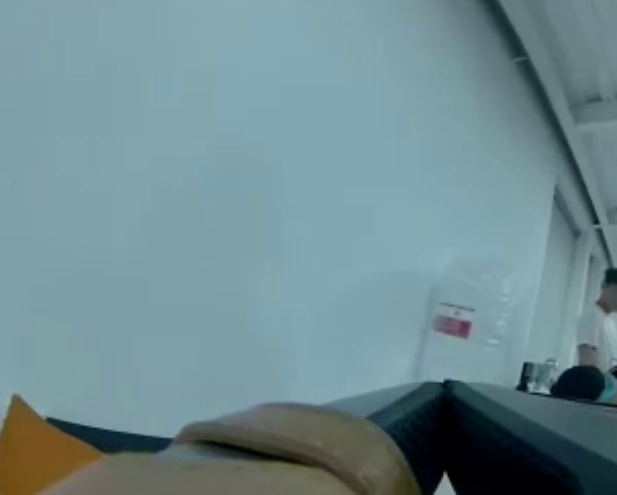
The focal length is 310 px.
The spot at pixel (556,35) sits 122.7cm from the camera.
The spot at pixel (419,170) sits 106.7cm from the camera.
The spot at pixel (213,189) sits 75.4cm from the camera.
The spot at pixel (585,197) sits 226.5cm from the camera.
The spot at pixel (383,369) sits 102.4cm from the camera.
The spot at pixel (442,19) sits 108.2cm from the camera.
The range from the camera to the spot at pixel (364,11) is 89.7cm.
